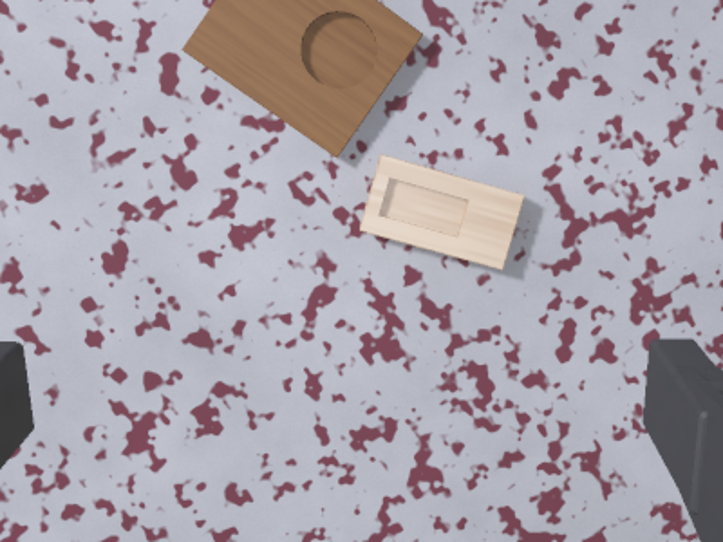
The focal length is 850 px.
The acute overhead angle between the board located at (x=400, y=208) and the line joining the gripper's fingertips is 16 deg.
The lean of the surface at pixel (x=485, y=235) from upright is 90 deg.
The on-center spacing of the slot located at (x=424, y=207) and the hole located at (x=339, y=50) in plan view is 3 inches.
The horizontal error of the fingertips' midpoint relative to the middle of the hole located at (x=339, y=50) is 3 inches.
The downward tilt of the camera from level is 81 deg.
